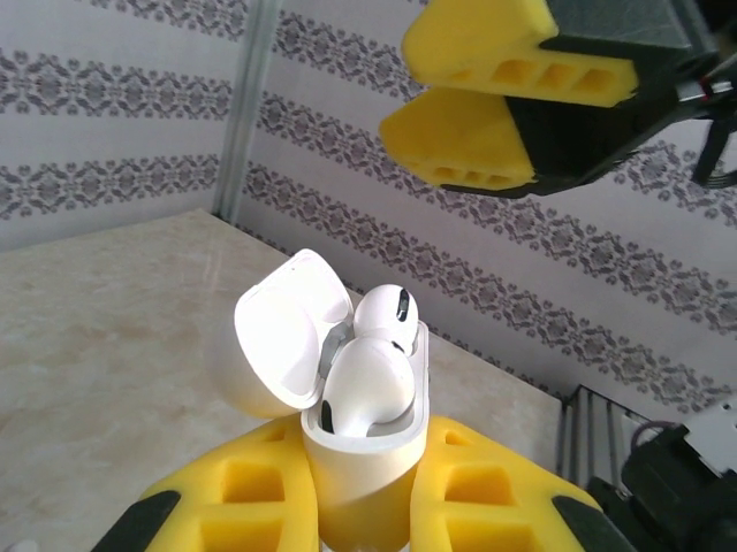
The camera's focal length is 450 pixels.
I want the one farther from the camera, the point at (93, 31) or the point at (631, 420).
point at (631, 420)
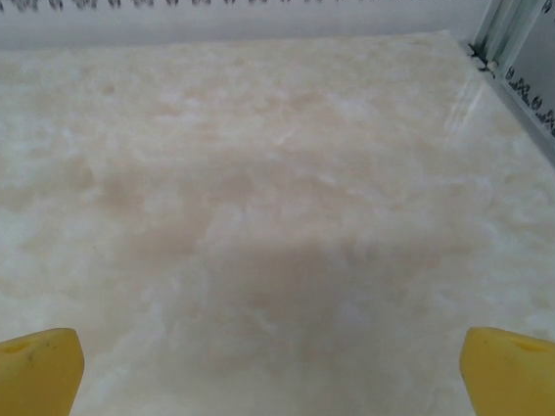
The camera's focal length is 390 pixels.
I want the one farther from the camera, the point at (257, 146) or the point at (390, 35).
point at (390, 35)
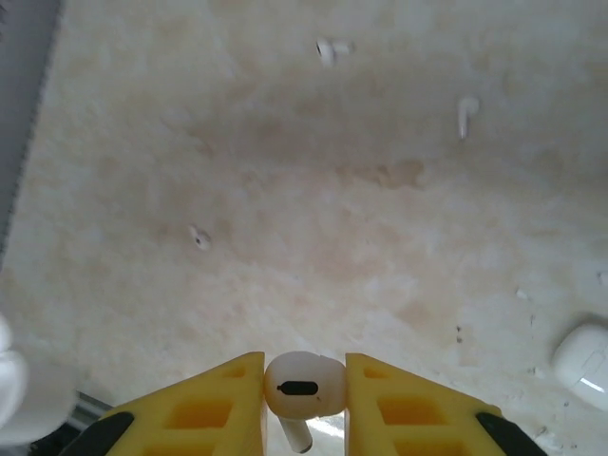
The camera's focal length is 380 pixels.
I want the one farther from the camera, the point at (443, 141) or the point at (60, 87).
point at (60, 87)
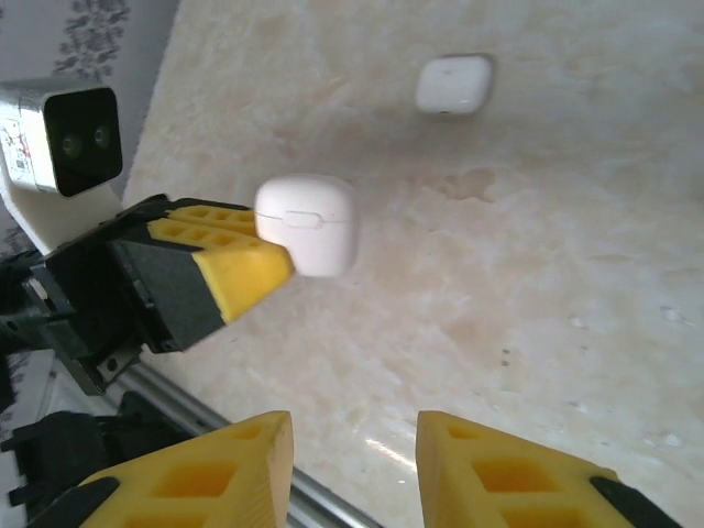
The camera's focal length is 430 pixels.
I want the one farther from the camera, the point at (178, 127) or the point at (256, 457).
point at (178, 127)
